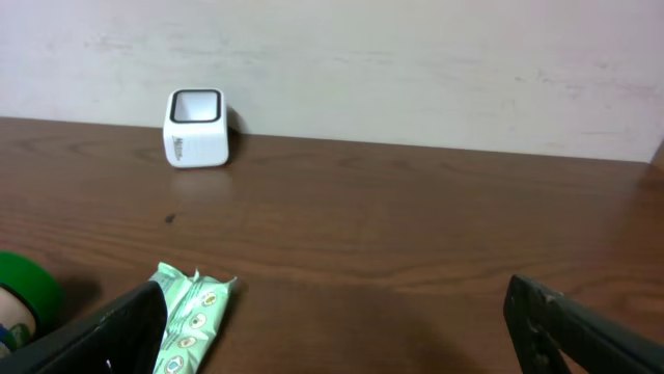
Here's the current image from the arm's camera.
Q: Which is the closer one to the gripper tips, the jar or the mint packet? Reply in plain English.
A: Of the jar and the mint packet, the one with less distance to the fingertips is the mint packet.
